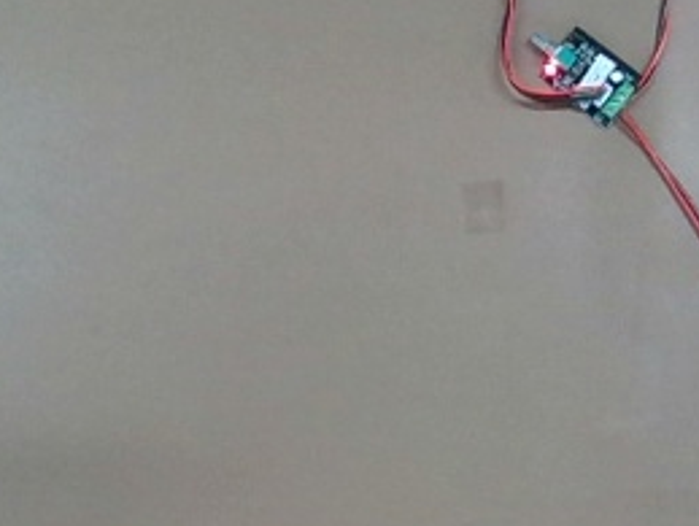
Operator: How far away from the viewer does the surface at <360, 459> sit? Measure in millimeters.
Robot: 609
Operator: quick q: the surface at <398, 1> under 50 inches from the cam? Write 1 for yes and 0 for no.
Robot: 1
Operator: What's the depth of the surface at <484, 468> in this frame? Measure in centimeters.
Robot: 60.4
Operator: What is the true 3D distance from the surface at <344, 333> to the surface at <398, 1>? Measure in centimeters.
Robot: 19.2
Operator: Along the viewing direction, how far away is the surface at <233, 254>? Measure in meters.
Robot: 0.618
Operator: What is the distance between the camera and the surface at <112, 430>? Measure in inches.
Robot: 24.4
